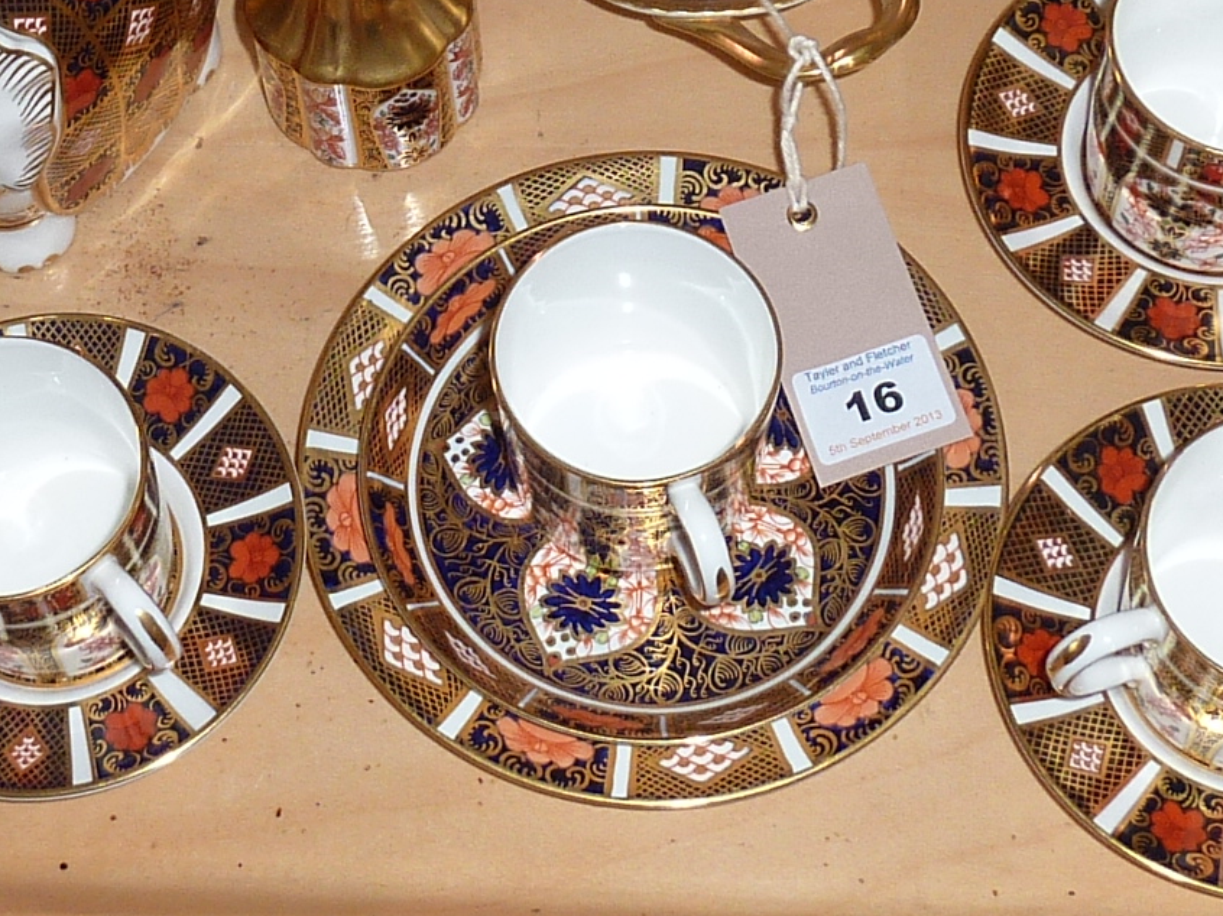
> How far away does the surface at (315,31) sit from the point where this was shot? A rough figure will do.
The camera is 78 centimetres from the surface at (315,31).
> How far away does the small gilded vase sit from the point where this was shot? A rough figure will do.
The camera is 78 centimetres from the small gilded vase.
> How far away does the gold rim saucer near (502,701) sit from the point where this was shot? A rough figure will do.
The camera is 74 centimetres from the gold rim saucer near (502,701).
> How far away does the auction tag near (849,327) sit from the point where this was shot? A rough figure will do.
The camera is 76 centimetres from the auction tag near (849,327).
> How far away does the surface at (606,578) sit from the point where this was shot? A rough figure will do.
The camera is 76 centimetres from the surface at (606,578).
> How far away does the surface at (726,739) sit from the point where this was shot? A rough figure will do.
The camera is 74 centimetres from the surface at (726,739).
